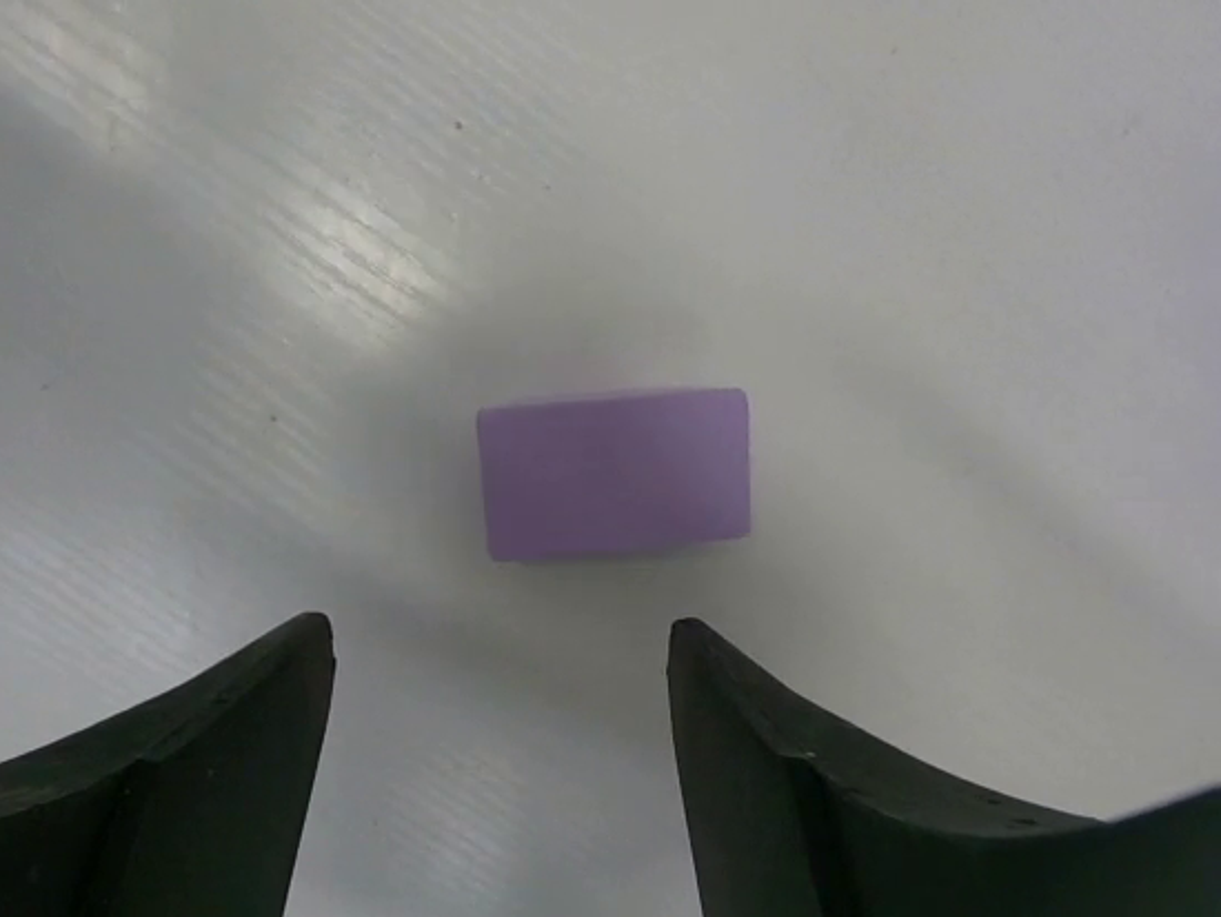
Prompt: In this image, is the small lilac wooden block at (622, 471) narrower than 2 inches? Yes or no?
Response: yes

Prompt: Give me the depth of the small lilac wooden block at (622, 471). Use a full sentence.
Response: Along the camera's viewing axis, the small lilac wooden block at (622, 471) is 6.7 inches out.

